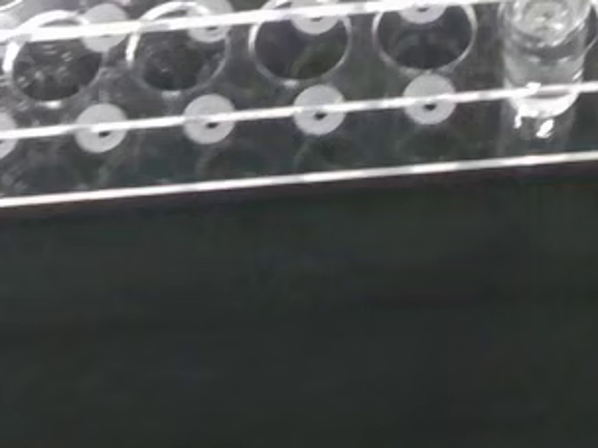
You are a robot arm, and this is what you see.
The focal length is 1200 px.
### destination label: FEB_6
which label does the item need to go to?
FEB_6

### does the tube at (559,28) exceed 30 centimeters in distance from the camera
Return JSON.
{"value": false}

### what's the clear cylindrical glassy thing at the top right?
a clear tube or vial

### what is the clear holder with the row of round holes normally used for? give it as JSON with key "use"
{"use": "holding tubes or vials upright"}

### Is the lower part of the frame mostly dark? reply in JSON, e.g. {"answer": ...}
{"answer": "yes"}

